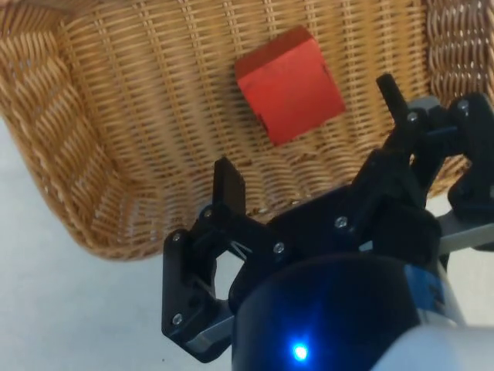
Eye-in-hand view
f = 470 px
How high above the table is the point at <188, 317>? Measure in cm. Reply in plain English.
The point at <188, 317> is 21.6 centimetres above the table.
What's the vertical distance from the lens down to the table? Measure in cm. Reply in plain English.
The camera is 33.3 centimetres above the table.
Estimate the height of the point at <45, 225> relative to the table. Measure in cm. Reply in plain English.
Relative to the table, the height of the point at <45, 225> is 0.0 centimetres.
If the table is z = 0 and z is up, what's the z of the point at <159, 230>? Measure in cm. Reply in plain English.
Relative to the table, the height of the point at <159, 230> is 4.9 centimetres.
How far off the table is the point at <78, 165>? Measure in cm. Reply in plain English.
Measured up from the table, the point at <78, 165> is at 3.7 centimetres.
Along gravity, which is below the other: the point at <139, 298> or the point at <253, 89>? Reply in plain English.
The one that's lower is the point at <139, 298>.
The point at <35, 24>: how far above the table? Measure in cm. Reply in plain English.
Measured up from the table, the point at <35, 24> is at 2.7 centimetres.
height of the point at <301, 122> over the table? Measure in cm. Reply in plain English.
The point at <301, 122> is 5.8 centimetres above the table.
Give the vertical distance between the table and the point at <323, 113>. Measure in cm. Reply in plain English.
Measured up from the table, the point at <323, 113> is at 5.9 centimetres.
